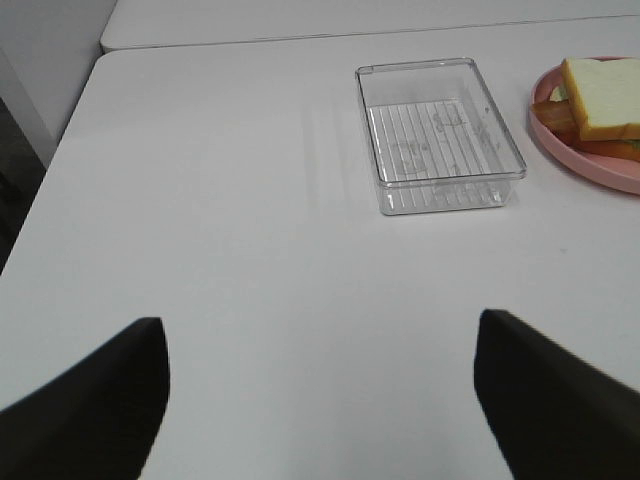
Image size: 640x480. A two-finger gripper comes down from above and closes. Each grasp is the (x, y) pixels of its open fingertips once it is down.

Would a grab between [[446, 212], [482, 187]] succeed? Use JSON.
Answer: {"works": false, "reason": "slips"}

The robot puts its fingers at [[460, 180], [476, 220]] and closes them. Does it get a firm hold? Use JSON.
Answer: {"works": true}

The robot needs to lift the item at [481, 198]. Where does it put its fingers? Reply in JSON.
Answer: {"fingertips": [[455, 118], [508, 121]]}

